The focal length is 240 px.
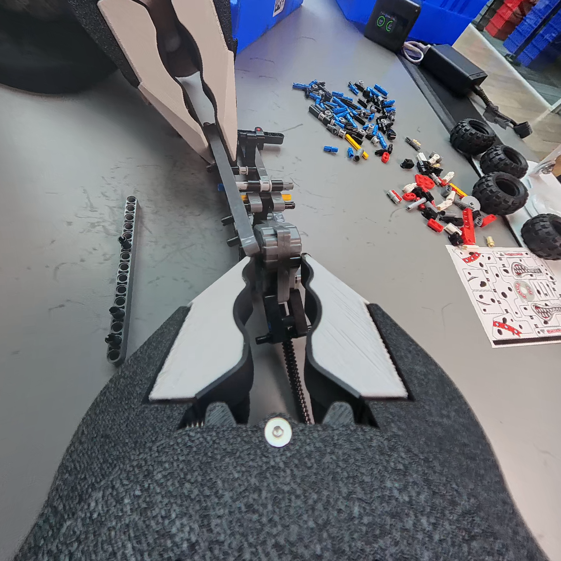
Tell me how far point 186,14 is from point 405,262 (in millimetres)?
243

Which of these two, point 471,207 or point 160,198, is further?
point 471,207

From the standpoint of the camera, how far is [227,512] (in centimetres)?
4.1

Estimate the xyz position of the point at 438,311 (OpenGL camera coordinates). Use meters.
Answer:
(0.141, -0.028, -0.210)

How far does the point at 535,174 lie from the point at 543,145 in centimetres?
298.8

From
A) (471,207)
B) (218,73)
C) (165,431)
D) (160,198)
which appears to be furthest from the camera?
(471,207)

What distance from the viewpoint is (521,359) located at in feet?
0.69

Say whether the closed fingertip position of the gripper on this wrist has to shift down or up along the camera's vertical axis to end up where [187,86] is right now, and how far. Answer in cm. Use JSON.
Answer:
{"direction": "up", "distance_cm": 19.6}

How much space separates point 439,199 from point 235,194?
25.7 cm

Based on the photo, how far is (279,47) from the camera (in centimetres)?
34.1

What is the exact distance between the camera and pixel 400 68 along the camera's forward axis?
1.354 ft

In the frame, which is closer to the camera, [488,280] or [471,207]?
[488,280]

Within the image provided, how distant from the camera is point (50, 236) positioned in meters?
0.16

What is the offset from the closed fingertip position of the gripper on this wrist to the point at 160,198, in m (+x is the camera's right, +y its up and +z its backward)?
(-0.097, 0.052, -0.038)

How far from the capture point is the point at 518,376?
20.1 cm

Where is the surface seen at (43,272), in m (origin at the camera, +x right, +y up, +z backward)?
(-0.149, 0.005, -0.148)

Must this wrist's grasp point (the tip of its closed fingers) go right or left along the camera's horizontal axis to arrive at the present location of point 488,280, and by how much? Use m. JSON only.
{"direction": "right", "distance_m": 0.215}

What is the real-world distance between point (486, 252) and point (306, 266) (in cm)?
25.4

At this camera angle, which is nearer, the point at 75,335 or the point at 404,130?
the point at 75,335

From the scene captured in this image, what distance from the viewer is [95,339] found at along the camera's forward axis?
140 mm

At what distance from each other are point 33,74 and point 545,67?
5544 millimetres

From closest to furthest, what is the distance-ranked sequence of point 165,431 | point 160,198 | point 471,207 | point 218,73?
point 165,431
point 218,73
point 160,198
point 471,207

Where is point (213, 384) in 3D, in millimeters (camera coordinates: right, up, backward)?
(-19, -29, -65)

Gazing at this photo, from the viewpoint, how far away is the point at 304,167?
24.7cm

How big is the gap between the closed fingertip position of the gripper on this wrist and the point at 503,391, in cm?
21.3

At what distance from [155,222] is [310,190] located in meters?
0.14

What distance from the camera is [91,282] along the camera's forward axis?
152mm
